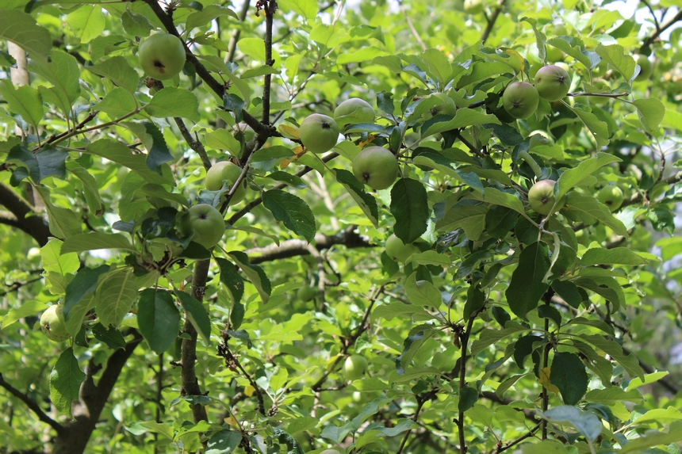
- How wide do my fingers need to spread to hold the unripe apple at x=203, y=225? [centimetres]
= 4.4
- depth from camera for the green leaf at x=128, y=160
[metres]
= 0.833
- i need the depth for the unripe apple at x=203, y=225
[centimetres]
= 80.7
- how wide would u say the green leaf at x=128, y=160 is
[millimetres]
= 44
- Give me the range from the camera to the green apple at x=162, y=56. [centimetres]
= 87.9
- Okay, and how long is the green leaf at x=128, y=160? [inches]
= 3.8
